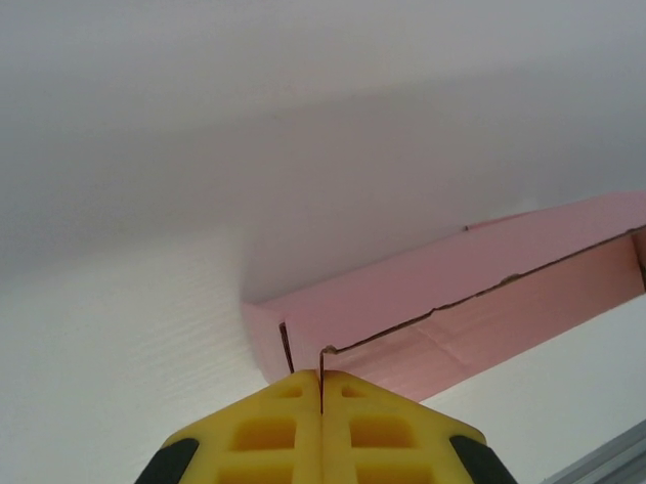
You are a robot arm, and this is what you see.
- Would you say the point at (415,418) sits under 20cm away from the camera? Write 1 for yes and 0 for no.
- 1
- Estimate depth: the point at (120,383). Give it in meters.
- Estimated at 0.199m.
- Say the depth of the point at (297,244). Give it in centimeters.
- Somewhere near 22.8cm.
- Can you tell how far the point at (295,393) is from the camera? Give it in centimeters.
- Looks like 8.1cm.
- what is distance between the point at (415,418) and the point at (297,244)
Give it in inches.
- Best guess: 6.5in.
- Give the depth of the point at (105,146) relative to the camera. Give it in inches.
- Roughly 8.0in.
